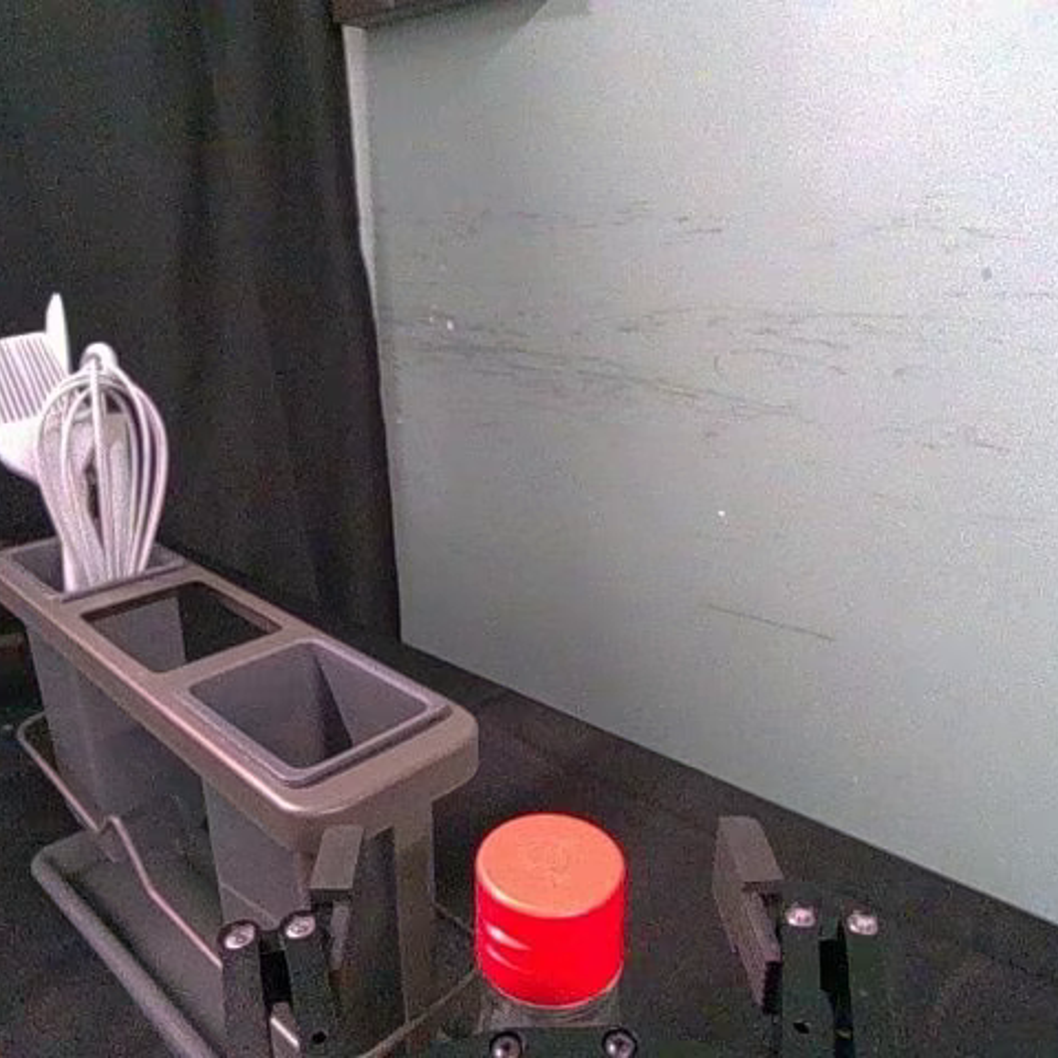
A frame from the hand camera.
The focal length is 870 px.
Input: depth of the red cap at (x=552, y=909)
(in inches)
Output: ~6.2 in.
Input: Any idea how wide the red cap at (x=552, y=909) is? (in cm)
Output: ~2.9 cm.
